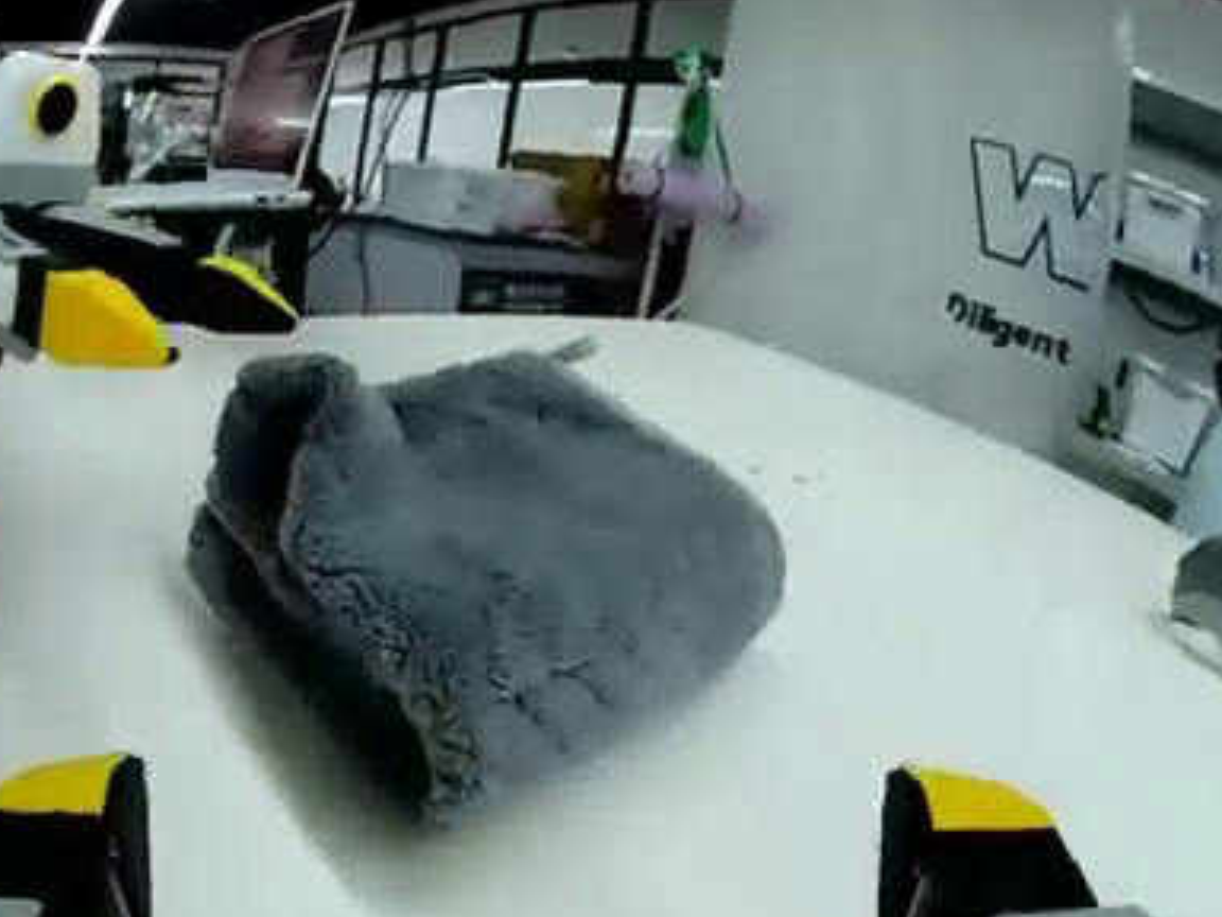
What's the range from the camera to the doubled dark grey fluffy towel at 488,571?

6.6 inches.

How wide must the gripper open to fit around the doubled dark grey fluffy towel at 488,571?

5.6 inches.

